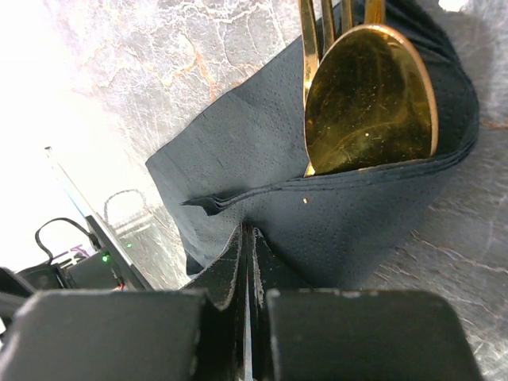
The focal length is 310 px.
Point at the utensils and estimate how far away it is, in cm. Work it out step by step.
Pixel: (356, 87)
Opposite edges: (306, 92), (428, 76)
Apparent size = √((428 - 306)² + (92 - 76)²) = 123 px
Actual size ≈ 3.1 cm
Distance = focal length × actual size / apparent size = 310 × 3.1 / 123 = 7.8 cm
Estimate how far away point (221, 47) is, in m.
0.118
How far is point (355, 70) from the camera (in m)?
0.076
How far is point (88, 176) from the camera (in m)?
0.404
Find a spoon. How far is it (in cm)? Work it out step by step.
Pixel: (372, 119)
Opposite edges: (357, 26), (375, 165)
Apparent size = √((375 - 357)² + (165 - 26)²) = 140 px
Actual size ≈ 3.5 cm
Distance = focal length × actual size / apparent size = 310 × 3.5 / 140 = 7.8 cm
